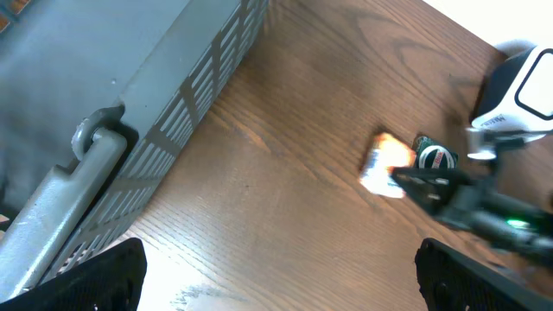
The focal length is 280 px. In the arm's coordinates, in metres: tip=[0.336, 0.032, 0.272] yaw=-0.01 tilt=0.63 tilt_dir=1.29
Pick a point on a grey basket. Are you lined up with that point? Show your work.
Grey basket: pixel (168, 93)
Where the gripper would land if lowered straight down: (236, 213)
Offset right in the image ≈ -0.055 m
Offset up in the image ≈ 0.084 m
Image right, in the arm's axes = (cos(yaw), sin(yaw)) = (cos(-0.01), sin(-0.01)) = (1.000, -0.010)
Image up, in the arm's axes = (-sin(yaw), cos(yaw)) = (0.010, 1.000)
Move = offset right * image right + offset up * image up = -0.055 * (1.000, -0.010) + 0.084 * (0.010, 1.000) = (-0.054, 0.085) m
Target = tip + move = (0.336, 0.032) + (-0.054, 0.085) = (0.282, 0.117) m
Distance to move = sqrt((-0.054)^2 + 0.085^2) = 0.101 m
Lined up (within 0.02 m)? 0.101 >= 0.02, so no
